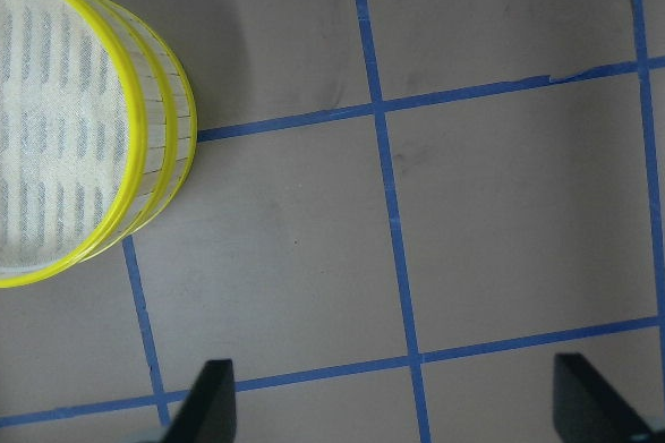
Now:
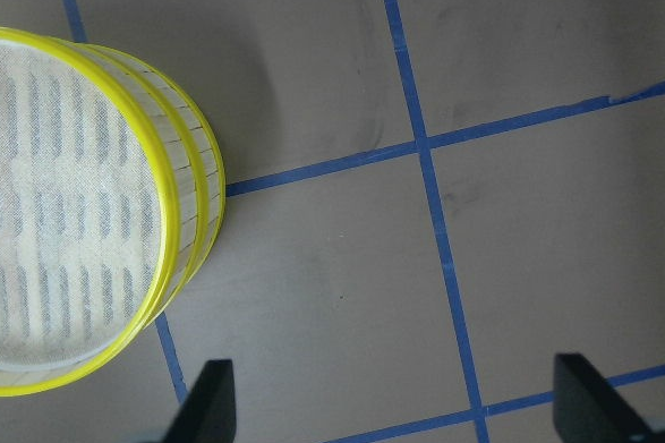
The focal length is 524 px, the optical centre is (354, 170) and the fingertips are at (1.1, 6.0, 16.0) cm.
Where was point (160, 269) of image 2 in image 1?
[124, 187]
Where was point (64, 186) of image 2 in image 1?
[48, 109]
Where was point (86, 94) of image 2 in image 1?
[74, 29]
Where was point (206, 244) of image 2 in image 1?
[174, 180]
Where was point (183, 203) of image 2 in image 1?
[151, 131]
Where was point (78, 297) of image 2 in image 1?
[53, 210]
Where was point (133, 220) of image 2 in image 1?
[107, 144]
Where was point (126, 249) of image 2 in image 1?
[99, 170]
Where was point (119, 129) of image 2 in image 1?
[101, 62]
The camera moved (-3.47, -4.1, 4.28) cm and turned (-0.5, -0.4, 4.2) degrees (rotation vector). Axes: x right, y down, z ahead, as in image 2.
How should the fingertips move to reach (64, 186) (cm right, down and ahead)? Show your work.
In image 1: (48, 109)
Lens distortion: small
Corrected for the turn = (48, 109) rotated by (0.5, 0.4, -4.2) degrees = (49, 127)
Disparity in y = 127 − 186 = -59 px
Pixels from centre = 127 − 170 = -43 px
Depth = (focal length × move down − pixels from centre × move ahead) / disparity = (524 × (-4.1) − (-43) × 4.28) / (-59) = (-2148.4 − (-184.04)) / (-59) = -1964.36 / (-59) = 33.3 cm
Right of the camera = (x − centre x) × depth / focal length = (64 − 354) × 33.3 / 524 = -18.4 cm
Down from the camera = (y − centre y) × depth / focal length = (186 − 170) × 33.3 / 524 = 1.0 cm
From the fingertips = (right, down, depth) − fingertips = (-18.4, 1.0, 33.3) − (1.1, 6.0, 16.0) = (-19.5, -5.0, 17.3) cm
Between the fingers? no
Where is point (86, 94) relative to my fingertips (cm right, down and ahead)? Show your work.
In image 1: (74, 29)
Lens distortion: small
Corrected for the turn = (74, 29) rotated by (0.5, 0.4, -4.2) degrees = (68, 45)
Disparity in y = 45 − 94 = -49 px
Pixels from centre = 45 − 170 = -125 px
Depth = (focal length × move down − pixels from centre × move ahead) / disparity = (524 × (-4.1) − (-125) × 4.28) / (-49) = (-2148.4 − (-535)) / (-49) = -1613.4 / (-49) = 32.9 cm
Right of the camera = (x − centre x) × depth / focal length = (86 − 354) × 32.9 / 524 = -16.8 cm
Down from the camera = (y − centre y) × depth / focal length = (94 − 170) × 32.9 / 524 = -4.8 cm
From the fingertips = (right, down, depth) − fingertips = (-16.8, -4.8, 32.9) − (1.1, 6.0, 16.0) = (-17.9, -10.8, 16.9) cm
Between the fingers? no
